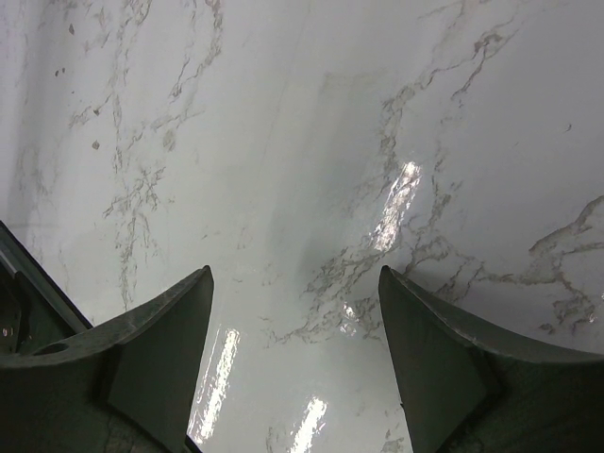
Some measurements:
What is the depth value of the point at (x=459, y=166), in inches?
5.3 inches
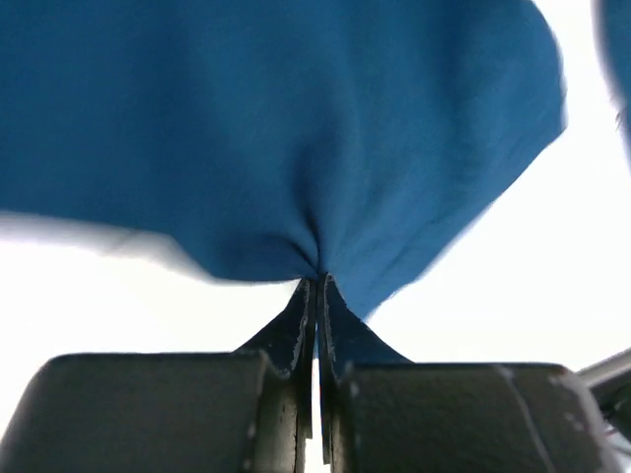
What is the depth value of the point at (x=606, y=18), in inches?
6.1 inches
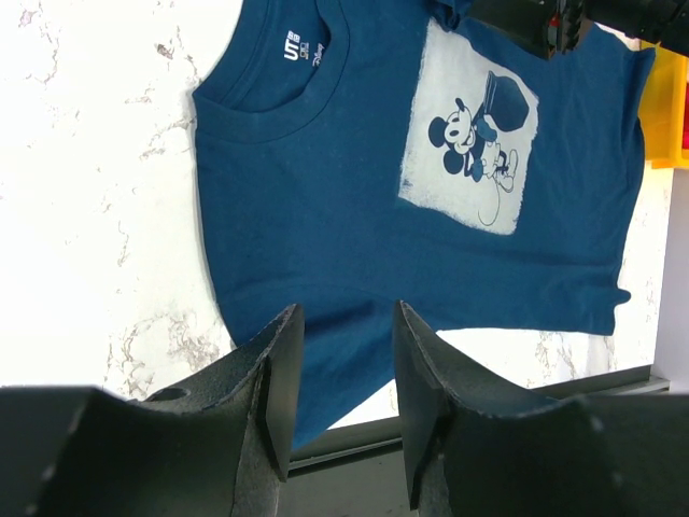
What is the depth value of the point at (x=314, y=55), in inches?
13.2 inches
